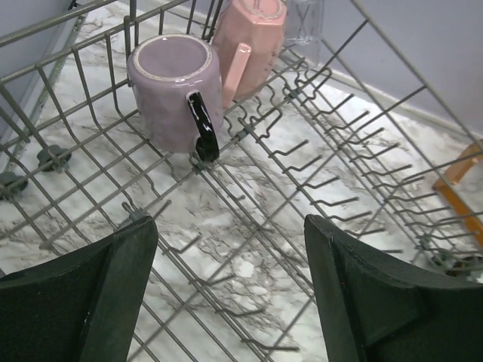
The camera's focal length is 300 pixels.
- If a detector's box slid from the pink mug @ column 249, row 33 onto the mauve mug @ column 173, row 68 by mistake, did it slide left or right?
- left
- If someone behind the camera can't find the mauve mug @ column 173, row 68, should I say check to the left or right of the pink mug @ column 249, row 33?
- left
